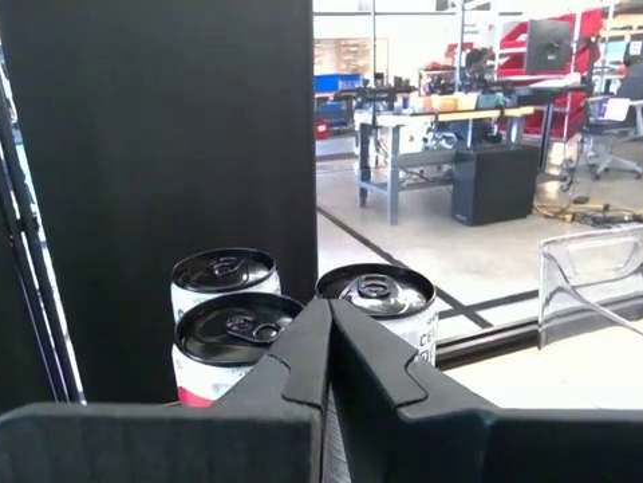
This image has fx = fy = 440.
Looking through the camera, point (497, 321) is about 225 cm away.
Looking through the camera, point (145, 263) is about 75 cm away.
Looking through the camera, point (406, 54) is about 385 cm away.
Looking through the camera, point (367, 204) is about 414 cm away.
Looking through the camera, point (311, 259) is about 93 cm away.
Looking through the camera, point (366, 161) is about 373 cm away.
